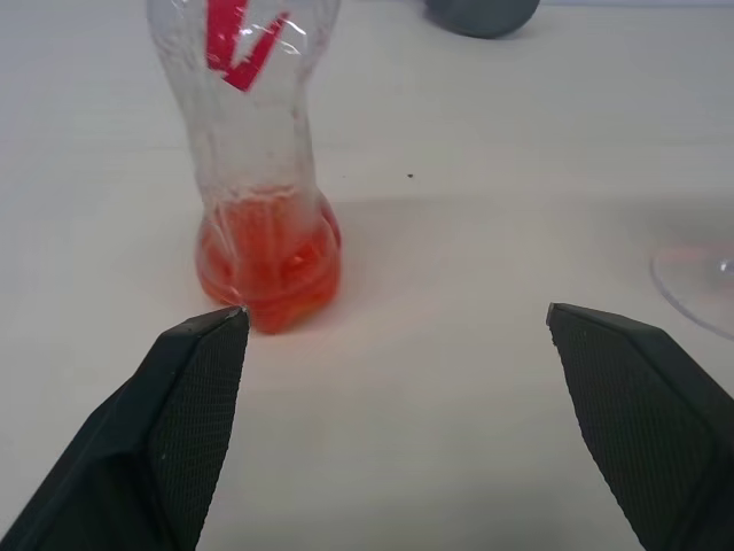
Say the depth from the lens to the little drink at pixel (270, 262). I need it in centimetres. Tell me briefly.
Looks like 17.7 centimetres.
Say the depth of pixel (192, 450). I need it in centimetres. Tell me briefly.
Looks like 6.9 centimetres.
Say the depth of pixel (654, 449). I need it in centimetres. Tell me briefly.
Looks like 6.8 centimetres.
